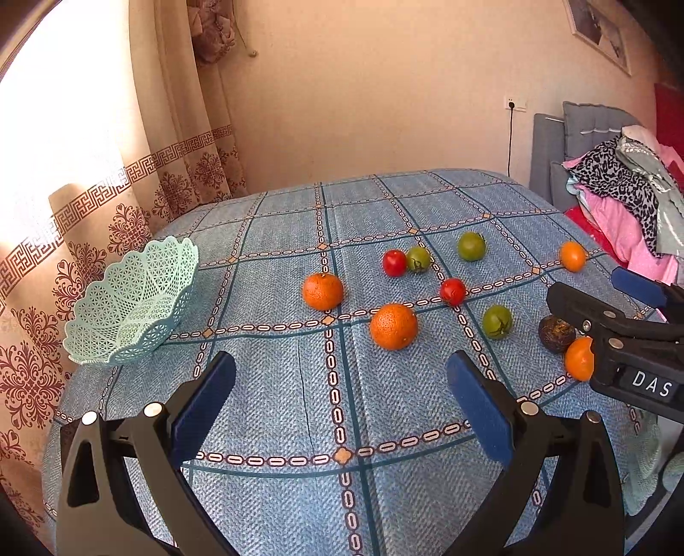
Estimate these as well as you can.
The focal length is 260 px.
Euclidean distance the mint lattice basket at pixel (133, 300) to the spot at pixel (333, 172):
45.4 in
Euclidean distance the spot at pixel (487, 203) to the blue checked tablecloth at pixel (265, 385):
16.4 in
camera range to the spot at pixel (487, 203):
14.9 in
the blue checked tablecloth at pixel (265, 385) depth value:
7.9 in
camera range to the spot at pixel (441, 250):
12.4 in
